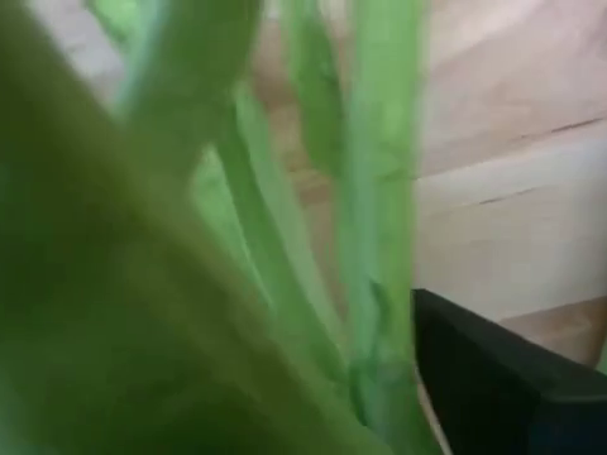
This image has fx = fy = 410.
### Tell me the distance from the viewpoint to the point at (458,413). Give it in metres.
0.073 metres.

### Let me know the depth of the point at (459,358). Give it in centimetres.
7.3 centimetres.

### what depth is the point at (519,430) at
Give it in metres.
0.057 metres.

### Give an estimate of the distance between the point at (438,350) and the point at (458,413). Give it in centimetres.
1.2 centimetres.

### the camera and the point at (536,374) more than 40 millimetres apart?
Yes.

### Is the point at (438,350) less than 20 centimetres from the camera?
Yes.

